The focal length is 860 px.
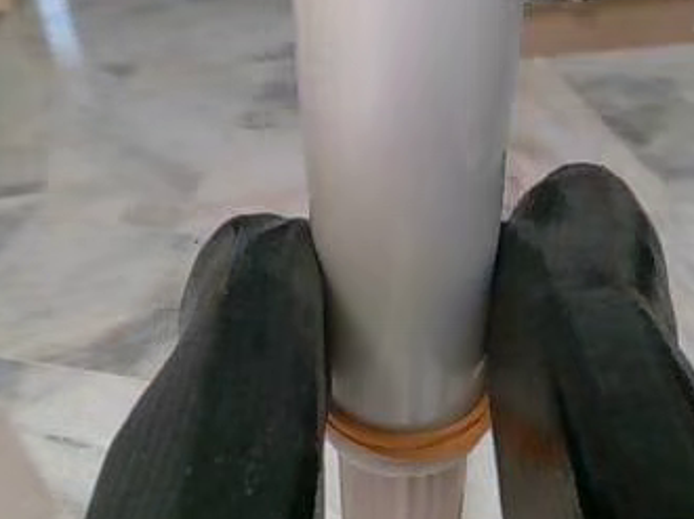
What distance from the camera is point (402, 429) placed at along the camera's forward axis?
10.3 cm

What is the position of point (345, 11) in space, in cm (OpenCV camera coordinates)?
(0.0, -2.1, 7.2)

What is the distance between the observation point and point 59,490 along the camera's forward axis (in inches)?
38.49

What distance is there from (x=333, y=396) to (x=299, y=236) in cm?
2.2

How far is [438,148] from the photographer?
3.09 inches

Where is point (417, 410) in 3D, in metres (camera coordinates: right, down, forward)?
(0.008, 0.018, 0.101)

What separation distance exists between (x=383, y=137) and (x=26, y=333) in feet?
3.88

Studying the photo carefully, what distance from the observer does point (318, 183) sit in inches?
3.41

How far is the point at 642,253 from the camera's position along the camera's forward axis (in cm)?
9.6

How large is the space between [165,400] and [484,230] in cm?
3.6

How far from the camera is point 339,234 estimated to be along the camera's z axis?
87mm

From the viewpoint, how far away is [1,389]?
1.09m

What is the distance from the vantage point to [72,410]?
1.06m

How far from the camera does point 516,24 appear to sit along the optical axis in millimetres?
77

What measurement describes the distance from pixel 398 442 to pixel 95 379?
105.7 centimetres

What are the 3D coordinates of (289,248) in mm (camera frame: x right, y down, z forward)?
(-6, -1, 91)

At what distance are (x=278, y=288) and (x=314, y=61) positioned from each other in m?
0.02

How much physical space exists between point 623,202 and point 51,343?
3.732ft
